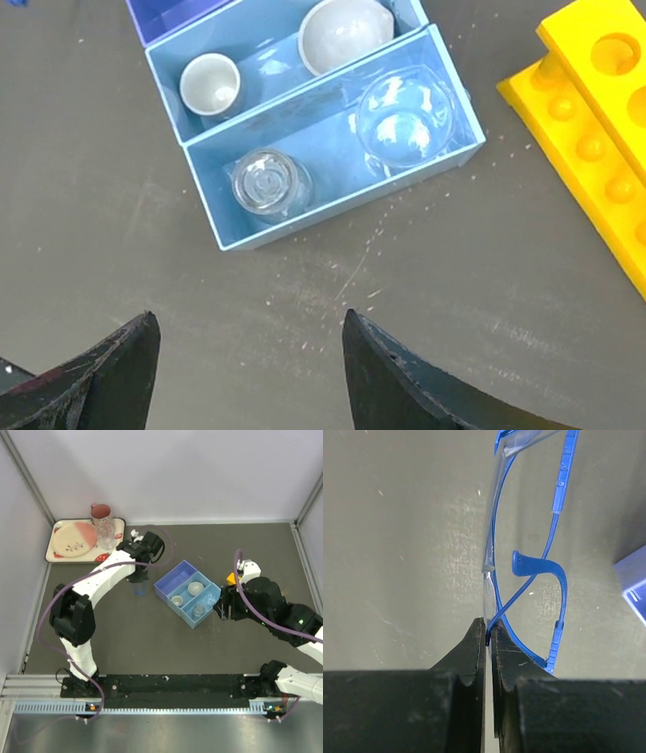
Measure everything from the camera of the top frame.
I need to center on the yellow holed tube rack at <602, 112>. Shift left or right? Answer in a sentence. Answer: To center on the yellow holed tube rack at <602, 112>, the arm must translate right.
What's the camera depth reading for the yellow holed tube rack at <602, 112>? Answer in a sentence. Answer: The scene depth at the yellow holed tube rack at <602, 112> is 250 mm.
